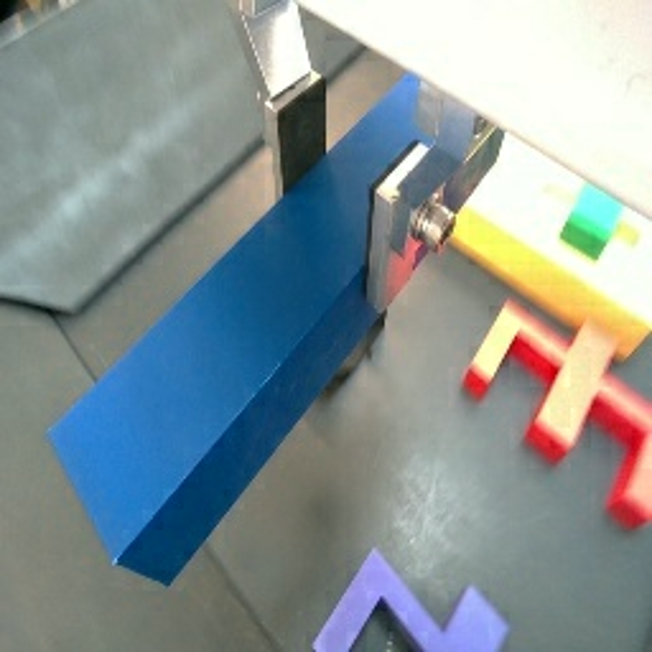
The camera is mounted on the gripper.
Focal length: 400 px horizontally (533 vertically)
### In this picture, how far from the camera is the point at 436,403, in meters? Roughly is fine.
0.38 m.

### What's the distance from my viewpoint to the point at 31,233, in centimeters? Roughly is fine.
41 cm.

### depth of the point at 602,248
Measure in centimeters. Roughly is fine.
36 cm.

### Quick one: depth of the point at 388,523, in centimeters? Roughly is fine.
33 cm.

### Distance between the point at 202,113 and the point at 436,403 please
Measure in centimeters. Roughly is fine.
39 cm.

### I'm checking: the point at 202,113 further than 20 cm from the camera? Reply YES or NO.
YES.

